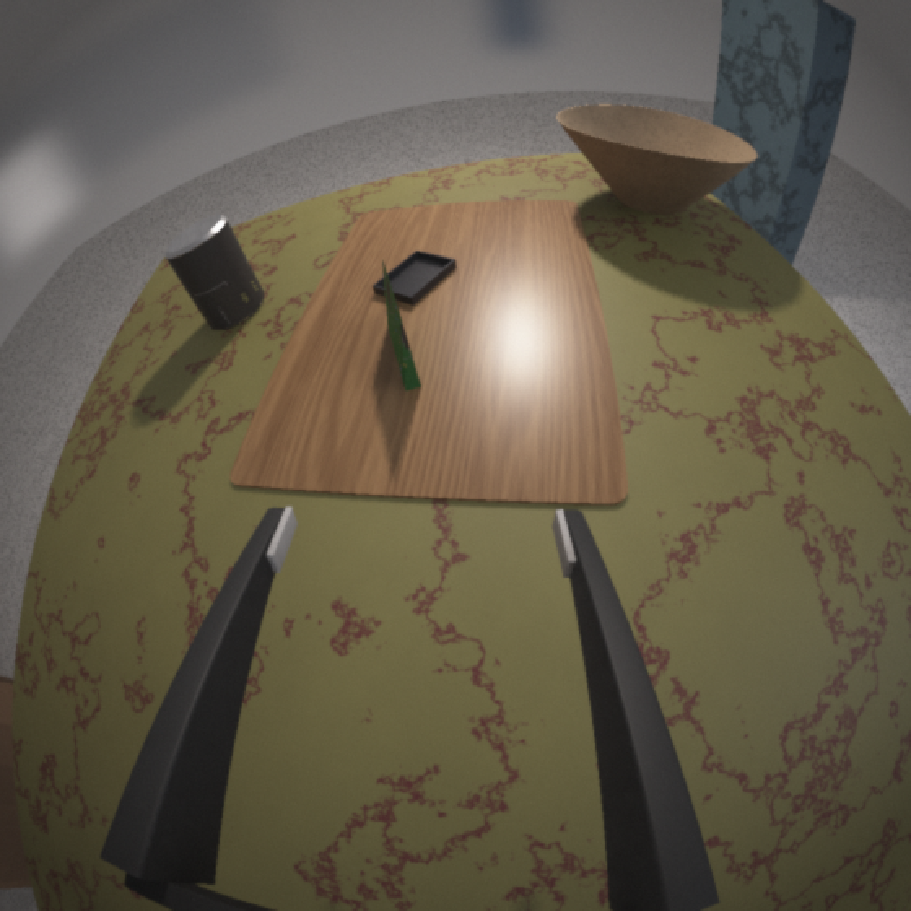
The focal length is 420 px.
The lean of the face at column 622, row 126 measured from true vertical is 35°.
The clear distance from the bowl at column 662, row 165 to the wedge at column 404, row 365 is 10 inches.
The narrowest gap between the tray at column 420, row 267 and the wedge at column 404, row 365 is 1 inch.
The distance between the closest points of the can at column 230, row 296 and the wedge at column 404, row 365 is 7 inches.
